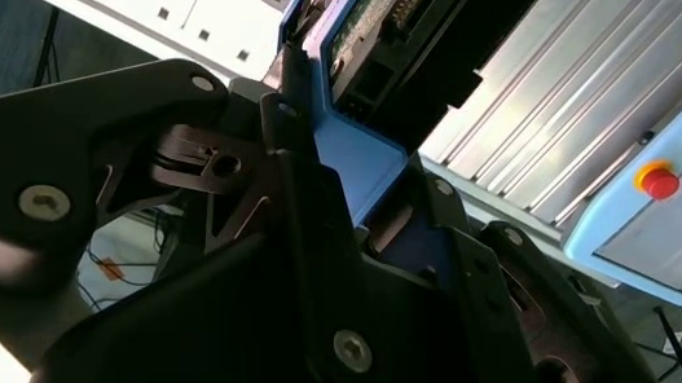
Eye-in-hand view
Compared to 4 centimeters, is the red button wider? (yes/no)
no

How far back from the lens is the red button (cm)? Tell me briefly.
The depth of the red button is 47.7 centimeters.

